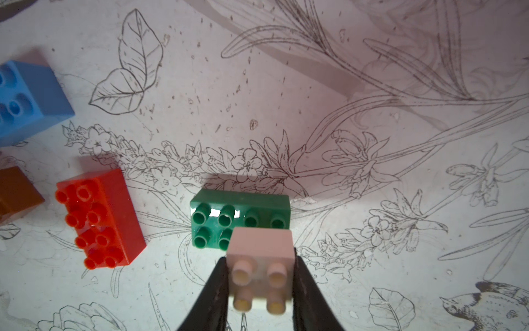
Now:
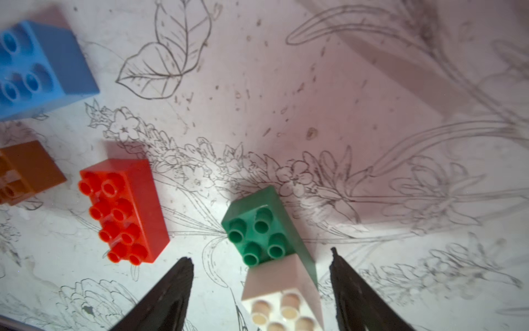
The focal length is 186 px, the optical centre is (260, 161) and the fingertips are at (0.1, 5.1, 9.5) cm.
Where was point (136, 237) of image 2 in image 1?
[111, 240]
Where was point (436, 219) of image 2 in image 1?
[365, 181]
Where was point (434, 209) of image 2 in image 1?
[361, 173]
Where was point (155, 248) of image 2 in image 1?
[130, 250]
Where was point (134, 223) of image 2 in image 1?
[109, 227]
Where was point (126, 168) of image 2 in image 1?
[99, 175]
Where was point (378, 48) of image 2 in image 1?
[288, 53]
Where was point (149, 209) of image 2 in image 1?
[123, 213]
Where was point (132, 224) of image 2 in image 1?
[107, 227]
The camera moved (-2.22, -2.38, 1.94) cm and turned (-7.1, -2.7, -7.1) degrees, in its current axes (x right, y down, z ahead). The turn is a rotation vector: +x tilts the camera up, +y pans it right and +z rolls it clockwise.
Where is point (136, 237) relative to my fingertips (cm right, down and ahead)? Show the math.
Match in image 1: (111, 240)
Lens distortion: small
Corrected for the turn = (111, 240) rotated by (7.1, 2.7, 7.1) degrees = (123, 195)
Disparity in y = 195 - 237 = -42 px
Pixels from centre = 195 - 161 = 34 px
Depth = (focal length · move down - pixels from centre · move ahead) / disparity = (186 · (-2.38) - 34 · 1.94) / (-42) = (-442.68 - 65.96) / (-42) = -508.64 / (-42) = 12.1 cm
Right of the camera ≈ -8.1 cm
Down from the camera ≈ 4.6 cm
Offset = (right, down, depth) - fingertips = (-8.1, 4.6, 12.1) - (0.1, 5.1, 9.5) = (-8.2, -0.5, 2.6) cm
Would closing now pinch that exact spot? no
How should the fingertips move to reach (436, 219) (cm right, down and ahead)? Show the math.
Match in image 1: (365, 181)
Lens distortion: small
Corrected for the turn = (365, 181) rotated by (7.1, 2.7, 7.1) degrees = (374, 172)
Disparity in x = 374 - 436 = -62 px
Pixels from centre = 374 - 260 = 114 px
Depth = (focal length · move right - pixels from centre · move ahead) / disparity = (186 · (-2.22) - 114 · 1.94) / (-62) = (-412.92 - 221.16) / (-62) = -634.08 / (-62) = 10.2 cm
Right of the camera ≈ 9.7 cm
Down from the camera ≈ 2.9 cm
Offset = (right, down, depth) - fingertips = (9.7, 2.9, 10.2) - (0.1, 5.1, 9.5) = (9.6, -2.2, 0.7) cm
Would closing now pinch that exact spot? no
